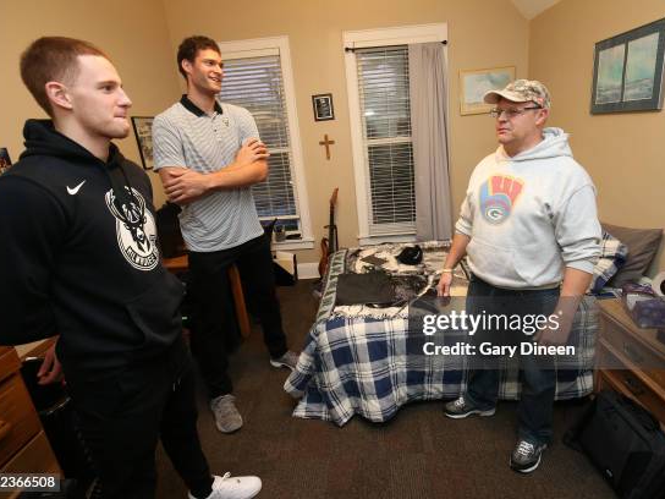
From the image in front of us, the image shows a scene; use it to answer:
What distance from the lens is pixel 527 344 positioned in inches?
59.8

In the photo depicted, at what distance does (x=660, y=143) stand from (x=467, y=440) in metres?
1.75

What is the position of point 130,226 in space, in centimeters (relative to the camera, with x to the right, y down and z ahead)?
(-54, -6, 107)

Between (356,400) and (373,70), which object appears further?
(373,70)

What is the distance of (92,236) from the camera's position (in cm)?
95

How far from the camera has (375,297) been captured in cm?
224

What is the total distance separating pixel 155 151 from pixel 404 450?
176cm

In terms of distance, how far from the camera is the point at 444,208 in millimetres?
3726

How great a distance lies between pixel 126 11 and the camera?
118 inches

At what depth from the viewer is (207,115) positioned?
6.12ft

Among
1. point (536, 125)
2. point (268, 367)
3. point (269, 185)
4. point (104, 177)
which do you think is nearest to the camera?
point (104, 177)

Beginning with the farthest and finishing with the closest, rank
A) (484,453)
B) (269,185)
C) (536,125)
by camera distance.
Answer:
(269,185) > (484,453) > (536,125)

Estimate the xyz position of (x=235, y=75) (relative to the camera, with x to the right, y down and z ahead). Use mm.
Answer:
(-912, -1641, 3703)

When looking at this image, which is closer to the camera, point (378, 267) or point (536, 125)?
point (536, 125)

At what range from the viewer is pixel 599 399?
159 centimetres

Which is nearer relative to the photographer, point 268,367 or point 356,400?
point 356,400

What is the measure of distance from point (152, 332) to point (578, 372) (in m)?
1.90

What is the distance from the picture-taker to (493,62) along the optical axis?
345 centimetres

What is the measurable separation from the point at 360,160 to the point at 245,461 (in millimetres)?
2800

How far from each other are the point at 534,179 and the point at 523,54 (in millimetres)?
2706

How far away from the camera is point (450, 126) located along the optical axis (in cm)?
364

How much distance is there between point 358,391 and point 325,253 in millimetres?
1898

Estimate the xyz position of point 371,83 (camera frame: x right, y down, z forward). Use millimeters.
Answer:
(364, -1552, 3653)
